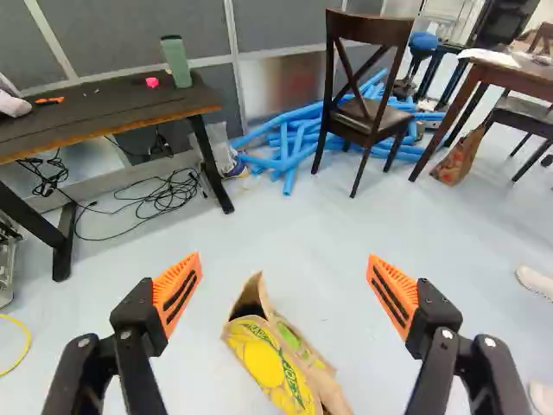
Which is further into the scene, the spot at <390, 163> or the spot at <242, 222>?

The spot at <390, 163> is more distant.

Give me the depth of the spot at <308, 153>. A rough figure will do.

Estimated at 1.5 meters.

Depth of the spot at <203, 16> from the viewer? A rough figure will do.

1.1 meters from the camera.

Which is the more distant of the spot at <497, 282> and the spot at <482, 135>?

The spot at <482, 135>, it's more distant.

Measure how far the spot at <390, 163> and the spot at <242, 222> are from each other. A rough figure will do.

That's roughly 1.2 meters.

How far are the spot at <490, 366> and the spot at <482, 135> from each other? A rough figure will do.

approx 2.0 meters

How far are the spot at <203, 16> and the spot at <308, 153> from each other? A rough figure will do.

Around 1.0 meters, point to point.

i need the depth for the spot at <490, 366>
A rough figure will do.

0.1 meters from the camera.

